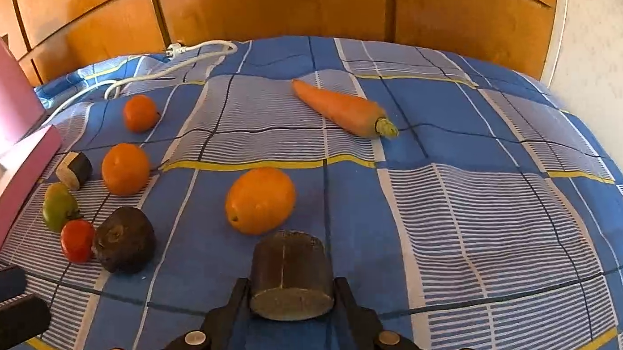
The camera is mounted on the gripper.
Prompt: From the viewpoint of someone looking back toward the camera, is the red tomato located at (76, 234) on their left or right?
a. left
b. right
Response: b

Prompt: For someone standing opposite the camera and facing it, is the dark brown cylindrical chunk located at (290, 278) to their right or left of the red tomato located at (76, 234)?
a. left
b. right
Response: a

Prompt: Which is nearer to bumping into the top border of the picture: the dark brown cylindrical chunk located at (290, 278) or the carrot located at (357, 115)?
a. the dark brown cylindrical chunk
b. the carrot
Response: b

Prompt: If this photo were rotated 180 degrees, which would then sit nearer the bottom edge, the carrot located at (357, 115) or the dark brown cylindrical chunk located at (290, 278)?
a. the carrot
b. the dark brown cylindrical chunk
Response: a

